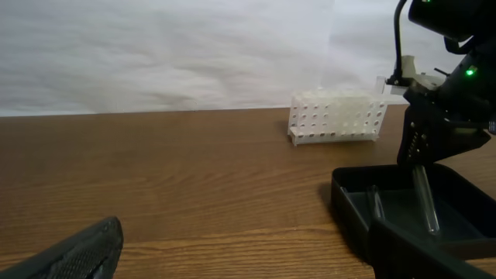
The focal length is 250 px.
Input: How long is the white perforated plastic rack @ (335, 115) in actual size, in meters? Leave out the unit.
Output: 0.185
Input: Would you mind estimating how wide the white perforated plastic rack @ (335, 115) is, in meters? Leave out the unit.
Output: 0.100
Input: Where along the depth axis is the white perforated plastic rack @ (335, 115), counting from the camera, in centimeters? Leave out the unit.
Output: 47.6
